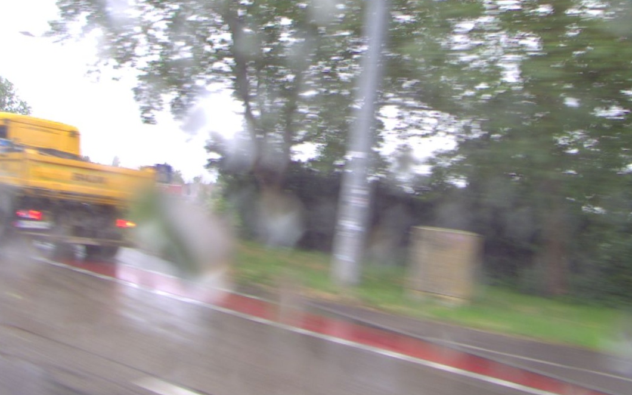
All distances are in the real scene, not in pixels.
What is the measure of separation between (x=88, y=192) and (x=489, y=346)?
7.86 m

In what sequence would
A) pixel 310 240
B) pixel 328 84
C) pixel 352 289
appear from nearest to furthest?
1. pixel 352 289
2. pixel 328 84
3. pixel 310 240

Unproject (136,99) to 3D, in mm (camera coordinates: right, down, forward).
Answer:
(-6276, -3280, 21053)

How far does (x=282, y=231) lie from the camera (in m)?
26.5

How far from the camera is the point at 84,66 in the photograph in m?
25.5

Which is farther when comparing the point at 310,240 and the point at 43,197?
the point at 310,240

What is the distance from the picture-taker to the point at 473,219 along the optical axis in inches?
726

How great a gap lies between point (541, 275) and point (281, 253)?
740cm

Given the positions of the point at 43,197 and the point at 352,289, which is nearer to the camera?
the point at 43,197

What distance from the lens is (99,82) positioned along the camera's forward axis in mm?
25831

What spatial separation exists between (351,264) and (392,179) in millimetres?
9934

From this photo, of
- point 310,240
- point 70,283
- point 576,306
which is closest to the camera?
point 70,283

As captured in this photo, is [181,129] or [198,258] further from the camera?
[181,129]

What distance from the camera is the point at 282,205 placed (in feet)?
82.3

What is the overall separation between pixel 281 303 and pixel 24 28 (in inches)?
563

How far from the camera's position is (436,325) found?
32.1 ft

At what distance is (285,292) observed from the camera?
11730mm

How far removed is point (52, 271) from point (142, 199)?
226 cm

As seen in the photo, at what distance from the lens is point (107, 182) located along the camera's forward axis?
11751mm

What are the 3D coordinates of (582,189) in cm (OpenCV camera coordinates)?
(556, -16, 1208)

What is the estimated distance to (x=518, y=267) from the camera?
17.5 meters

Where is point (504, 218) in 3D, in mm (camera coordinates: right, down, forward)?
(6104, 659, 18827)

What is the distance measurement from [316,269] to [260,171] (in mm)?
8200
